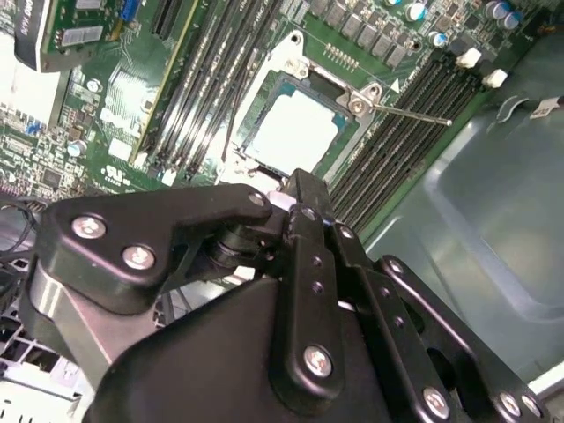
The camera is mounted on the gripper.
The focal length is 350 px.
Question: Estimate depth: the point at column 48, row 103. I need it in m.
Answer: 0.213

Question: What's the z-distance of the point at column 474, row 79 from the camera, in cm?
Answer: 20.1

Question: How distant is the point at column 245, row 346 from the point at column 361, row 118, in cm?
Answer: 18.6

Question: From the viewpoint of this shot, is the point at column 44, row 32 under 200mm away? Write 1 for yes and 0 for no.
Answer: 1

